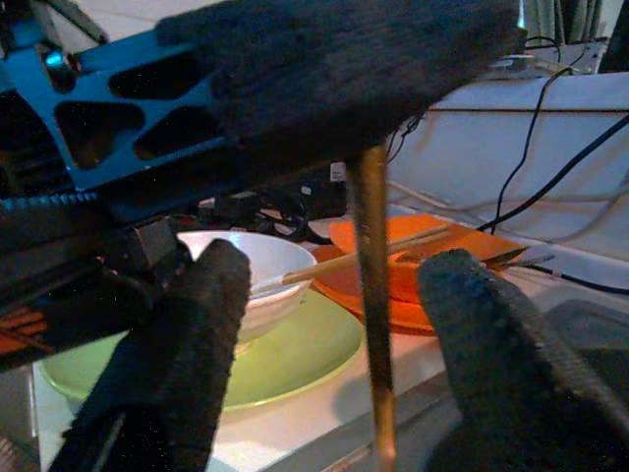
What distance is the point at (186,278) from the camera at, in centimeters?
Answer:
8.1 centimeters
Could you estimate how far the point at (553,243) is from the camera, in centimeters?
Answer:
49.1 centimeters
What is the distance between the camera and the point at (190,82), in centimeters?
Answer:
6.4 centimeters
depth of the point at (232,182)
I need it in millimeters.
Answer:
66 millimeters
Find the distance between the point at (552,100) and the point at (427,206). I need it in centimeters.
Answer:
22.6 centimeters
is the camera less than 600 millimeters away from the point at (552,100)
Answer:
yes
